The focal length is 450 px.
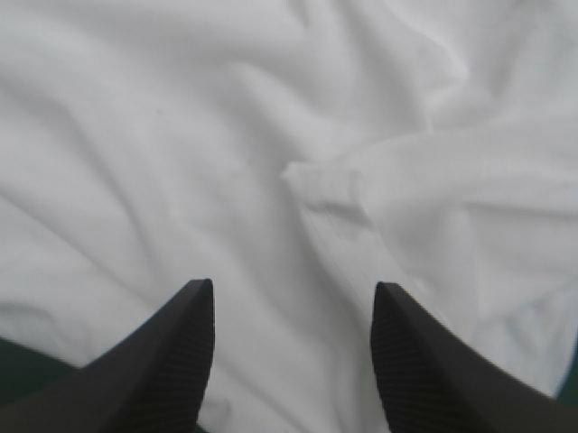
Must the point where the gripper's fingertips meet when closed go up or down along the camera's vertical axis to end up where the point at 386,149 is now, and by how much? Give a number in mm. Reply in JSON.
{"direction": "up", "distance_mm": 51}

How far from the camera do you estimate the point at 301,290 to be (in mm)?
194

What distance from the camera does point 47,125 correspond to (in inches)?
8.50

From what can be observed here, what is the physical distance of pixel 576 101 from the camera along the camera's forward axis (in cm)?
16.1

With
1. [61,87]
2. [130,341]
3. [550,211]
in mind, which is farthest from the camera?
[61,87]

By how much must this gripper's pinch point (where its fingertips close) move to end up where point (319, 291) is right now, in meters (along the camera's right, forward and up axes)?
(0.012, 0.069, -0.009)

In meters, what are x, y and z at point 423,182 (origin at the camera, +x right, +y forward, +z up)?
(0.053, 0.177, 0.005)

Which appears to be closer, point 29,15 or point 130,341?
point 130,341

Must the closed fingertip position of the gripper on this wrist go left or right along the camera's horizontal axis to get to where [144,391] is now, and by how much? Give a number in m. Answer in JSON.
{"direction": "left", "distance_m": 0.024}

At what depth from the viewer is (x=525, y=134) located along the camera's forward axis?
16.8cm

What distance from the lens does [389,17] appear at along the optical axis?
0.527 feet

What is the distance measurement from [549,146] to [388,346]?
0.361 ft

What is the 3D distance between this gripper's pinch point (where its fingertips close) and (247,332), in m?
0.088

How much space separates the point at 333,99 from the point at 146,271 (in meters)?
0.118

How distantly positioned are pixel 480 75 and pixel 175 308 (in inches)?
5.37

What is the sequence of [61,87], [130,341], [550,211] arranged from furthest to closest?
[61,87]
[550,211]
[130,341]

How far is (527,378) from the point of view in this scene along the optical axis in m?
0.190

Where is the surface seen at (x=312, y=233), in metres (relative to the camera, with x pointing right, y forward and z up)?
(0.010, 0.186, -0.016)

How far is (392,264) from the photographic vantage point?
18.2cm

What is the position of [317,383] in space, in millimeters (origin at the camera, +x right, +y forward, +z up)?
(13, 200, -84)

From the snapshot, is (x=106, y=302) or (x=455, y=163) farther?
(x=106, y=302)

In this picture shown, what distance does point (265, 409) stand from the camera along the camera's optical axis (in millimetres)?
206

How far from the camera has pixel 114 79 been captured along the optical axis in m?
0.201

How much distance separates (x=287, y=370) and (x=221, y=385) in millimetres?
32

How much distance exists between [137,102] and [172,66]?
0.075 feet

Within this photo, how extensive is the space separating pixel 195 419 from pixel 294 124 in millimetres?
111

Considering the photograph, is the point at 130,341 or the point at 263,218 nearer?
the point at 130,341
